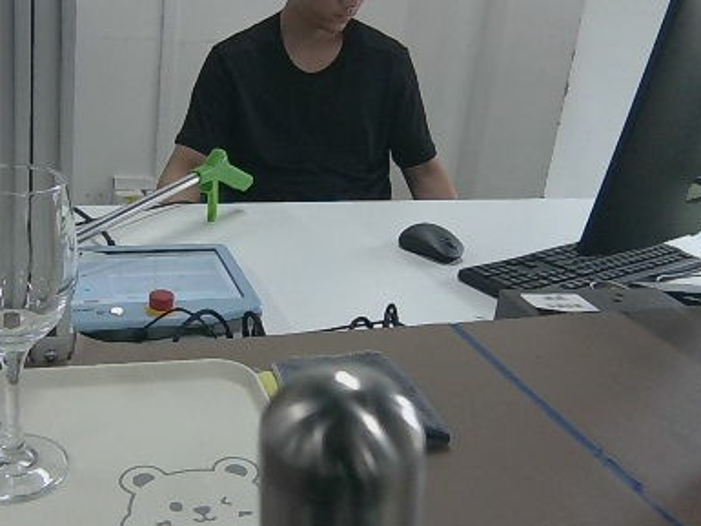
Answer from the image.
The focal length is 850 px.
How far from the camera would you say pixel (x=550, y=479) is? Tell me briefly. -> Estimated at 0.617 meters.
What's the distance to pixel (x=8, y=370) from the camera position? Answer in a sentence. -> Its depth is about 0.502 meters.
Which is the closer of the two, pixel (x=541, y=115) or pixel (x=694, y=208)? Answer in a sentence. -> Pretty sure it's pixel (x=694, y=208).
